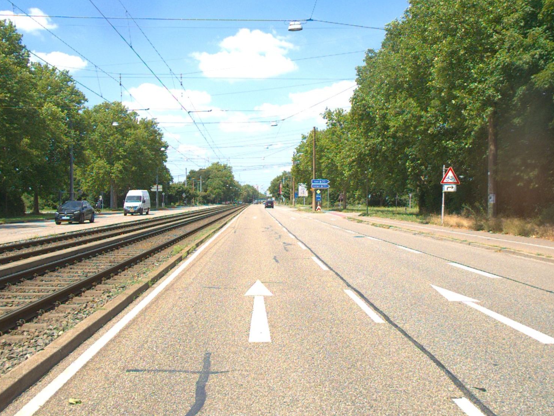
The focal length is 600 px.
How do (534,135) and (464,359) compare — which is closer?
(464,359)

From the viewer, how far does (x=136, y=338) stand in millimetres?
6784

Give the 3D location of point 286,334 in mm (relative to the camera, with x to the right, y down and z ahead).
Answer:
(110, 1403, 7027)

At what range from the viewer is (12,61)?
53340 millimetres

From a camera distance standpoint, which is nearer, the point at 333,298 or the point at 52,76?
the point at 333,298

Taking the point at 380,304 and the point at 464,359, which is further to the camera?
the point at 380,304

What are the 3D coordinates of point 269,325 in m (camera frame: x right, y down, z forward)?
(-0.09, 1.40, 7.55)

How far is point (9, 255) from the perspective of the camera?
17.7 metres

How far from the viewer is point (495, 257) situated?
17.9 metres

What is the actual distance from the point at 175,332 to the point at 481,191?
3701 cm

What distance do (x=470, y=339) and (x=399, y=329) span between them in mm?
829

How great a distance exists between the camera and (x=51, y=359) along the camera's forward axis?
5427 millimetres

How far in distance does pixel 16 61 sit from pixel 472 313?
57.6 metres

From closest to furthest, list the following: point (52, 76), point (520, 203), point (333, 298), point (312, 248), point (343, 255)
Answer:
1. point (333, 298)
2. point (343, 255)
3. point (312, 248)
4. point (520, 203)
5. point (52, 76)

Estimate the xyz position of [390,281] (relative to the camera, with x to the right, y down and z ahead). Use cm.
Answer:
(226, 140, 1206)

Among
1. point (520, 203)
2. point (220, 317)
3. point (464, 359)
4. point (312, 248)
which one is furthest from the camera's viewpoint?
point (520, 203)

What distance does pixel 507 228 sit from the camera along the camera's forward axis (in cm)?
2806

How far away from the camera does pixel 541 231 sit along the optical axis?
82.3 ft

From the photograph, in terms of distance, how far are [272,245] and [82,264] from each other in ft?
25.5

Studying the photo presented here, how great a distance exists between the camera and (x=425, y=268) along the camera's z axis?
14502mm

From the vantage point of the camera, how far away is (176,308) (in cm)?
869

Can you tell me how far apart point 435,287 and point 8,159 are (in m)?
52.1

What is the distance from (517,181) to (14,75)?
43683 mm
